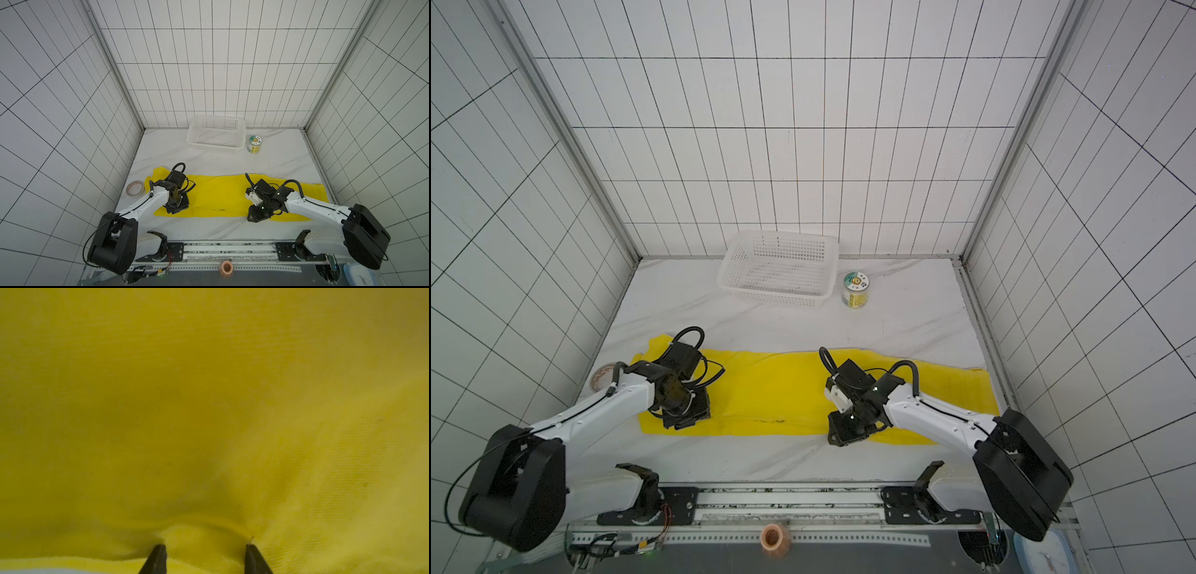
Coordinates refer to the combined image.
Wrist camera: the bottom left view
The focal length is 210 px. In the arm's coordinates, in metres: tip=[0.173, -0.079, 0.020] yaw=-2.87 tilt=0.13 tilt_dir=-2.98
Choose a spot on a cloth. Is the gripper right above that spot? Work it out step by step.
Cloth: pixel (182, 377)
Where the gripper would land: (193, 553)
Offset right in the image ≈ -0.002 m
Offset up in the image ≈ 0.071 m
Image right, in the arm's axes = (cos(yaw), sin(yaw)) = (cos(-2.87), sin(-2.87)) = (-0.963, -0.268)
Image up, in the arm's axes = (-sin(yaw), cos(yaw)) = (0.268, -0.963)
Move = offset right · image right + offset up · image up = -0.002 · (-0.963, -0.268) + 0.071 · (0.268, -0.963) = (0.021, -0.068) m
Goal = tip + move = (0.173, -0.079) + (0.021, -0.068) = (0.194, -0.147) m
Distance to move = √(0.021² + (-0.068)²) = 0.071 m
Lined up (within 0.02 m)? 0.071 ≥ 0.02, so no
